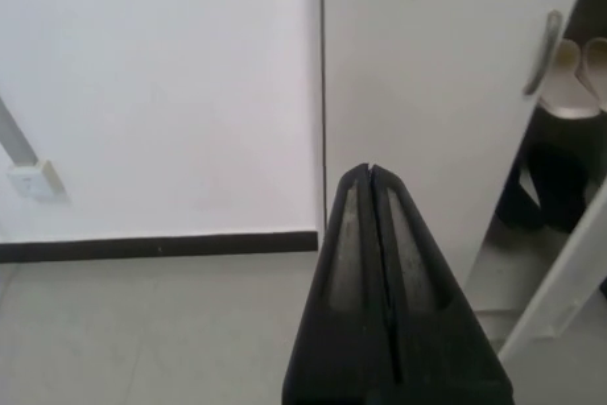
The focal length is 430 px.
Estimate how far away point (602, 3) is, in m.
0.67
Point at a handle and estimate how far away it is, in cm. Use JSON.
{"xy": [554, 16], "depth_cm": 40.2}
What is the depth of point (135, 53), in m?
0.68
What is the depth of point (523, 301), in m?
0.81
